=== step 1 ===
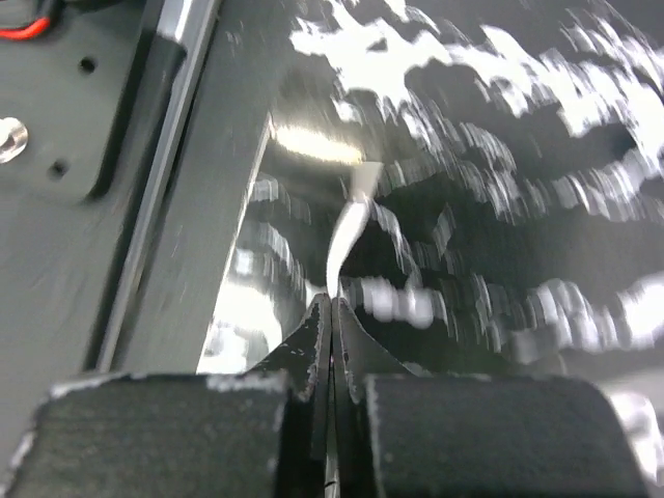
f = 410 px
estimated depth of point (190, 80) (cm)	16.2
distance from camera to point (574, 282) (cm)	16.8
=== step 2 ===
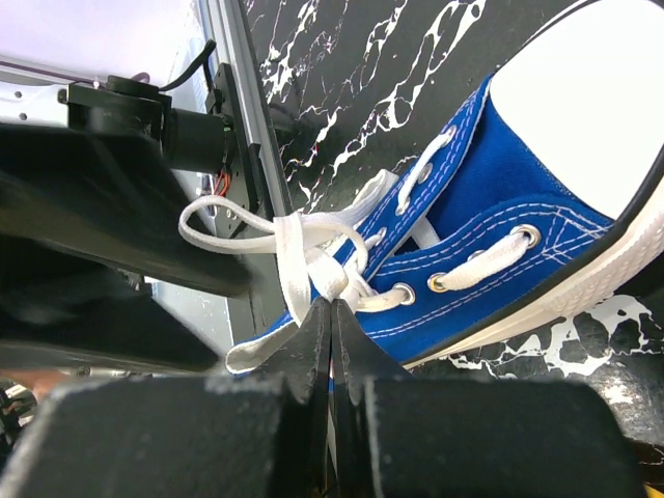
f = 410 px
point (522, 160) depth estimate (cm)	13.3
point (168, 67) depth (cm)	70.0
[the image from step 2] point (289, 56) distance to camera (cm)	35.4
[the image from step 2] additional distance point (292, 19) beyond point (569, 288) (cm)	21.2
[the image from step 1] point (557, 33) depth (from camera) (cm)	16.5
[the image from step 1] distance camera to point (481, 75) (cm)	16.4
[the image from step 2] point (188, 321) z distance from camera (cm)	58.8
